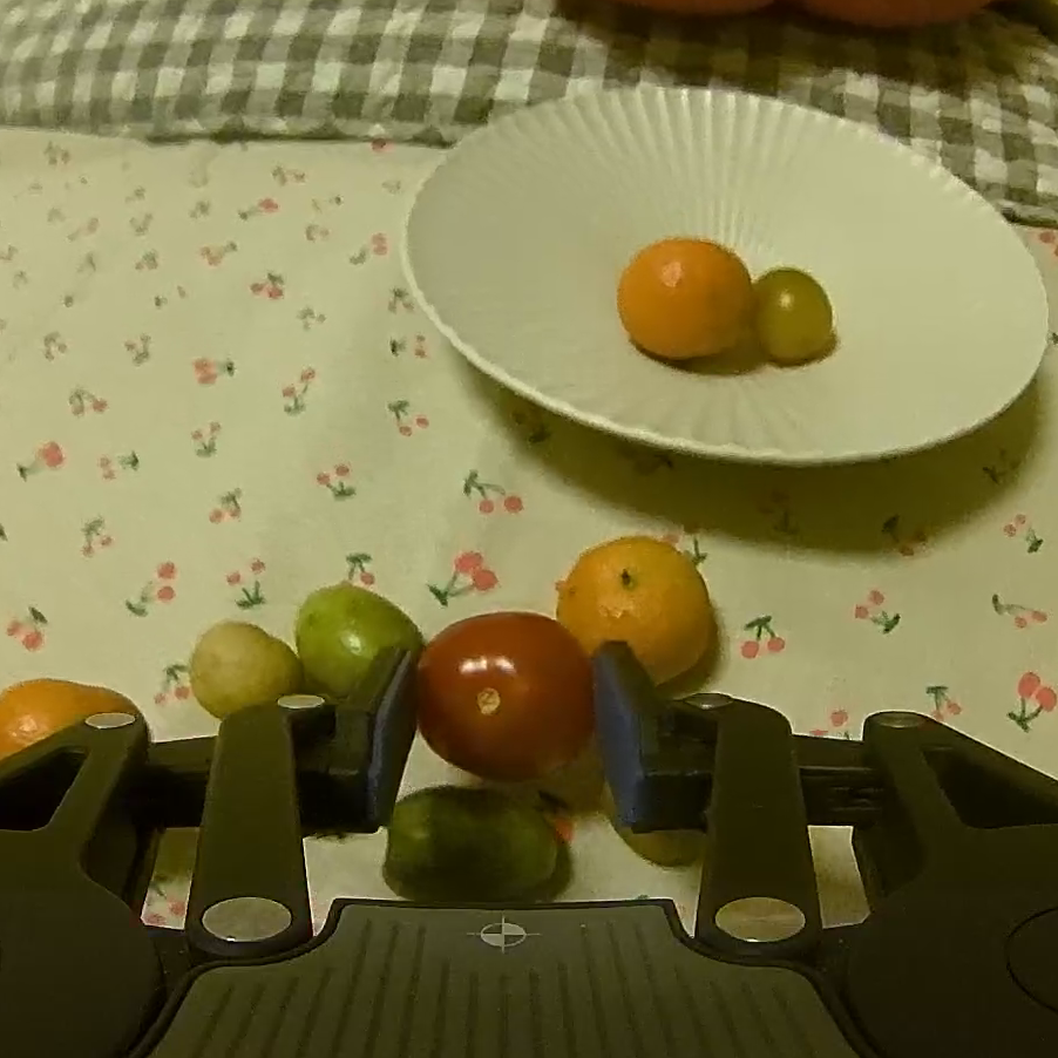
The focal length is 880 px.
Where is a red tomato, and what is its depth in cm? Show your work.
Location: (507, 693)
Endpoints: (505, 612), (505, 780)
Size in the image = 780 - 612 = 168 px
Physical size ≈ 2.8 cm
Distance from the camera = focal length · physical size / size in the image = 880 · 2.8 / 168 = 14.7 cm
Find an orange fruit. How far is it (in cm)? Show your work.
Location: (637, 592)
Endpoints: (570, 573), (713, 635)
Size in the image = √((713 - 570)² + (635 - 573)²) = 156 px
Physical size ≈ 3.6 cm
Distance from the camera = focal length · physical size / size in the image = 880 · 3.6 / 156 = 20.3 cm
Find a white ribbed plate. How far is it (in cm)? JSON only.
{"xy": [527, 226], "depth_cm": 29.9}
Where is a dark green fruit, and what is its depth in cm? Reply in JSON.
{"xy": [455, 841], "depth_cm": 15.5}
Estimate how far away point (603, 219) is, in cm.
31.5
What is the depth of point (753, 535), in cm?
23.1
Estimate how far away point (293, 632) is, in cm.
21.3
